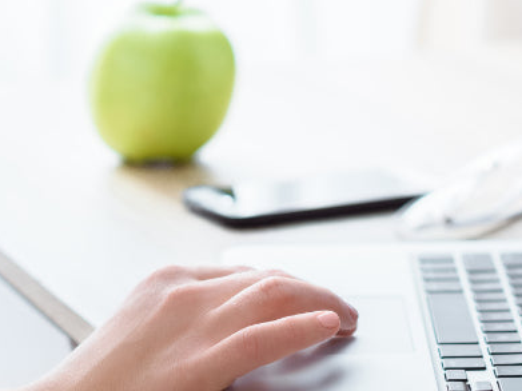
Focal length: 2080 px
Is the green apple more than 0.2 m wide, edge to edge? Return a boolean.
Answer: False
